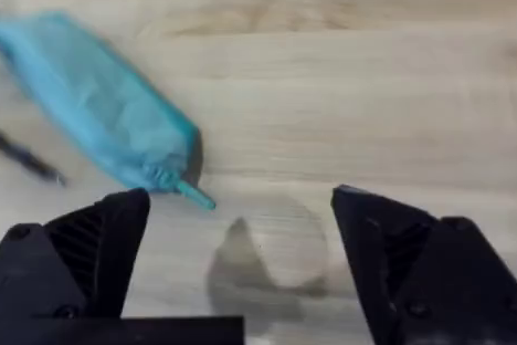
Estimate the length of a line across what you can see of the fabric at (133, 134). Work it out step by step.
True size: about 22.7 cm
Edge pixels: (9, 19), (213, 207)
Apparent size = sqrt((213 - 9)^2 + (207 - 19)^2) = 277 px
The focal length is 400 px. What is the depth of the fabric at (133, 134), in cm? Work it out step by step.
Distance from the camera = focal length * true size / apparent size = 400 * 22.7 / 277 = 32.8 cm
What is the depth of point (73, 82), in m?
0.304
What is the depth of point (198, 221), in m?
0.342
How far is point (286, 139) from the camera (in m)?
0.341
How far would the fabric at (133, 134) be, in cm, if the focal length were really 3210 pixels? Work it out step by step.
Distance from the camera = focal length * true size / apparent size = 3210 * 22.7 / 277 = 263.1 cm
